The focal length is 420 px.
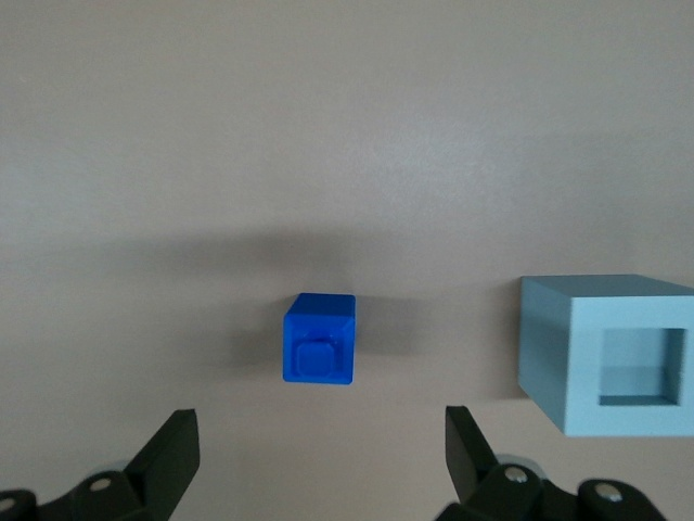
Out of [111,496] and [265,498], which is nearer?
[111,496]

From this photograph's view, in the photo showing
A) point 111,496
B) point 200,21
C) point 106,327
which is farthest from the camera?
point 106,327

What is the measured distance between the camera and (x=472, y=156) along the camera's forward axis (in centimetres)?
31.7

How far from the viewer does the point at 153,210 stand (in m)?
0.326

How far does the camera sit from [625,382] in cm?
26.9

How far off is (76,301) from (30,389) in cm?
8.8

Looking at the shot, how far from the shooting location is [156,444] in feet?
0.381

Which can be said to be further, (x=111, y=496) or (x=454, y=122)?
(x=454, y=122)

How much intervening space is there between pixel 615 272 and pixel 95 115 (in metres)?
0.422

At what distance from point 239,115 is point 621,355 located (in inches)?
12.35

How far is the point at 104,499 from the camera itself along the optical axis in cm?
9.1

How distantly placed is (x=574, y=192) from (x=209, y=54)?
11.62 inches

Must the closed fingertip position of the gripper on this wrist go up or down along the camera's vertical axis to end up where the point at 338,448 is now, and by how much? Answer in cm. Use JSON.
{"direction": "down", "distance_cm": 10.4}

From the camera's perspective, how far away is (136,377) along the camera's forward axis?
34.4 cm

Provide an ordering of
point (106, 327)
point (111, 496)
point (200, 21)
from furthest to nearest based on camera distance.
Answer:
point (106, 327) → point (200, 21) → point (111, 496)

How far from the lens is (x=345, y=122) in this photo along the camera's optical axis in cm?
31.5

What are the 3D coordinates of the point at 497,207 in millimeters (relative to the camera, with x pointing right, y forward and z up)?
(112, 322, 41)

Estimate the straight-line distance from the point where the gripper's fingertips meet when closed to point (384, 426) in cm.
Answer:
21.2

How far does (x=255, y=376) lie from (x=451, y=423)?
0.247m

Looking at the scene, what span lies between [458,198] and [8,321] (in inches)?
14.81

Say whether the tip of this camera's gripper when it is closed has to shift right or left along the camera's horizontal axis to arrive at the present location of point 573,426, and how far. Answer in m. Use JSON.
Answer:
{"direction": "right", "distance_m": 0.149}

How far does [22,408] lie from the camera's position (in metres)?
0.348

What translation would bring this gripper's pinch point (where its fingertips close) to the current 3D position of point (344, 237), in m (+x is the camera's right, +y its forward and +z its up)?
(0.004, 0.172, 0.072)

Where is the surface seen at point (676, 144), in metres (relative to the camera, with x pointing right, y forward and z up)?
(0.246, 0.314, 0.088)

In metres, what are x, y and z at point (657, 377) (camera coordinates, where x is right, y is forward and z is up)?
(0.198, 0.268, -0.075)

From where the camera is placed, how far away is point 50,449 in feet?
1.157
